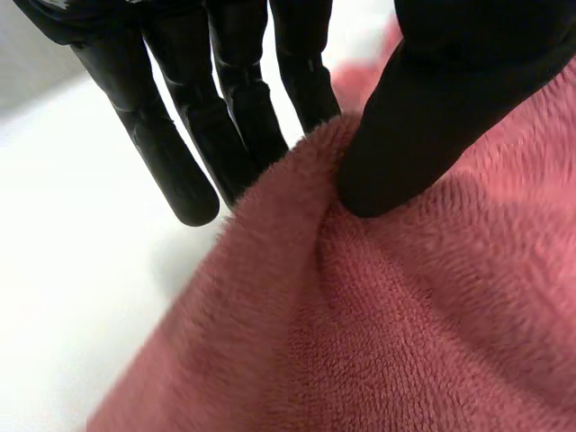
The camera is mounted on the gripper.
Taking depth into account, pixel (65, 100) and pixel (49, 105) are 0.027 m apart.
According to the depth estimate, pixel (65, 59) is 0.583 m from the camera.
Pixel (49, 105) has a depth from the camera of 0.542 m.
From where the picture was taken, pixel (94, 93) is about 0.534 m away.
